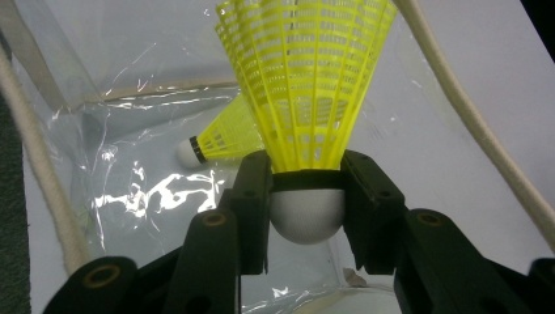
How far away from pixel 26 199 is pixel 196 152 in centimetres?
14.7

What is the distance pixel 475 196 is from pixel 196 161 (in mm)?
356

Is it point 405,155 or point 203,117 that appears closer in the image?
point 203,117

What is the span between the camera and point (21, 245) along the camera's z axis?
75.2cm

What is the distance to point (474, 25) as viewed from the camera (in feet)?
1.59

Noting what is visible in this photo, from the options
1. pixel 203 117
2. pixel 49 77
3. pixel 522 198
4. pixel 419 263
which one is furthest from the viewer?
pixel 203 117

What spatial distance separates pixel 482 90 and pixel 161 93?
1.524 ft

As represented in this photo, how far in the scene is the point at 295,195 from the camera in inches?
3.39

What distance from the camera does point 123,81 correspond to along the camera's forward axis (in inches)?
10.50

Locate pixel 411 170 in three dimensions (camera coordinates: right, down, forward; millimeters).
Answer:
(166, 17, 352)

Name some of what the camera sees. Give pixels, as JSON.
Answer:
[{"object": "bag", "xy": [460, 98]}, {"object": "shuttlecock", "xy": [304, 85]}]

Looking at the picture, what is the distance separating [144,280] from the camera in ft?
0.20

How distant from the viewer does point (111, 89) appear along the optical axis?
0.861 ft

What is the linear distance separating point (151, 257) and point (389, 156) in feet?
0.92

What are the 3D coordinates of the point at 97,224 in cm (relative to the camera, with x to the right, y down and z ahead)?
(-15.5, 5.8, 24.2)

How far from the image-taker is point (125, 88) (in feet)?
0.88

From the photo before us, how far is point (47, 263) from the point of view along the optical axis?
22.8 centimetres

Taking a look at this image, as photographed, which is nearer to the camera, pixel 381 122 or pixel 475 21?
pixel 381 122
